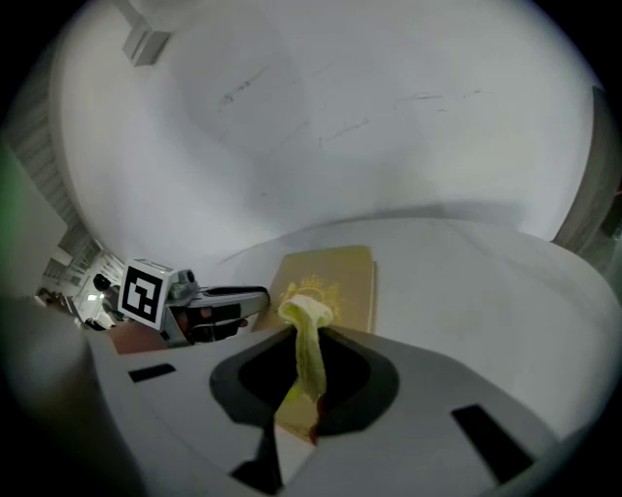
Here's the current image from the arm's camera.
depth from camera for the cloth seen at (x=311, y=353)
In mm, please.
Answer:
The cloth seen at (x=311, y=353) sits 85 mm from the camera.
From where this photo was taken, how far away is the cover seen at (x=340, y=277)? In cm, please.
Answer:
The camera sees the cover seen at (x=340, y=277) at a depth of 17.6 cm.
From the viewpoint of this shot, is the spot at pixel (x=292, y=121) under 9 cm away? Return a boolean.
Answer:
false
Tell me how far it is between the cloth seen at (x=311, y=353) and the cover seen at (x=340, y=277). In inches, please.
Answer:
The Euclidean distance from the cloth seen at (x=311, y=353) to the cover seen at (x=340, y=277) measures 4.1 in.
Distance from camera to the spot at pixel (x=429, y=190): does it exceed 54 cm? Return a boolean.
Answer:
false
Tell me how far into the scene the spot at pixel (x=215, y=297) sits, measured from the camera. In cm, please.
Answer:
Seen from the camera, the spot at pixel (x=215, y=297) lies at a depth of 16.5 cm.
